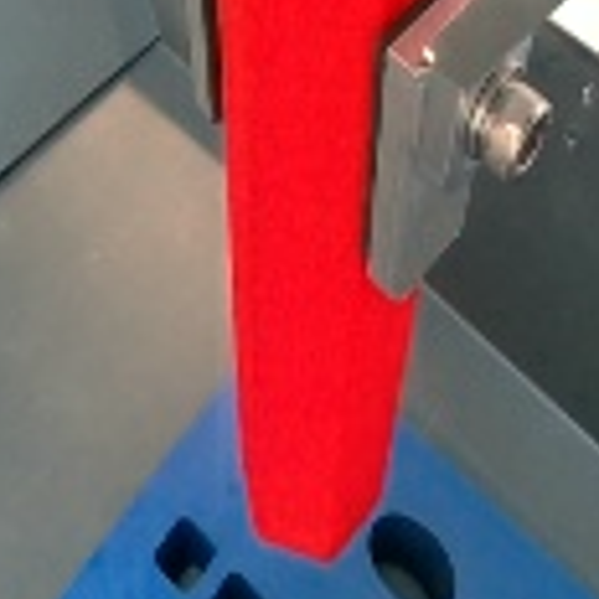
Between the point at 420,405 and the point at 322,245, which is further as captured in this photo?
the point at 420,405

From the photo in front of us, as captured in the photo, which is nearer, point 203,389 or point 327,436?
point 327,436

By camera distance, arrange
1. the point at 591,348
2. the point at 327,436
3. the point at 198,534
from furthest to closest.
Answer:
the point at 591,348, the point at 198,534, the point at 327,436

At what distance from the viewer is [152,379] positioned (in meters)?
0.481

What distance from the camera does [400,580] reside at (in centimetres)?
42.6

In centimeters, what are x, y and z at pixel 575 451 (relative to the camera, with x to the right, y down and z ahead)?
(16.0, 6.6, 46.8)

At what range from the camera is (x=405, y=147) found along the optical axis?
12.0 centimetres

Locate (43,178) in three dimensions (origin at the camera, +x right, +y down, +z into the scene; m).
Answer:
(-0.174, -0.062, 0.544)

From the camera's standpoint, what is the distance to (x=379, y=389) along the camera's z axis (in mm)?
179

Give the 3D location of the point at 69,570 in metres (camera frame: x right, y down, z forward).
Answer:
(-0.124, 0.110, 0.430)

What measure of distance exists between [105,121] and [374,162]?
469 millimetres

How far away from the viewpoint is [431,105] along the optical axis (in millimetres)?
115

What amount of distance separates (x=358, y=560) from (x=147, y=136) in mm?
286

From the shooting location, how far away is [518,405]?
0.481 meters

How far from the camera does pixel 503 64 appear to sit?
0.112 meters

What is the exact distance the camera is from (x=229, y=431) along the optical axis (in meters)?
0.412

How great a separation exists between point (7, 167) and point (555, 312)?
1.186ft

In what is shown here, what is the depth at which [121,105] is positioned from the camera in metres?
0.574

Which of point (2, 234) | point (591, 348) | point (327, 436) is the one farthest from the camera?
point (2, 234)

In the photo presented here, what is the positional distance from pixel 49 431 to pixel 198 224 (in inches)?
5.53

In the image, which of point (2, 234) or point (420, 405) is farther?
point (2, 234)

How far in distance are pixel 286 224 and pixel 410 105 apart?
0.034m

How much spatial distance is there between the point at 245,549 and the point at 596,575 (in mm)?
196
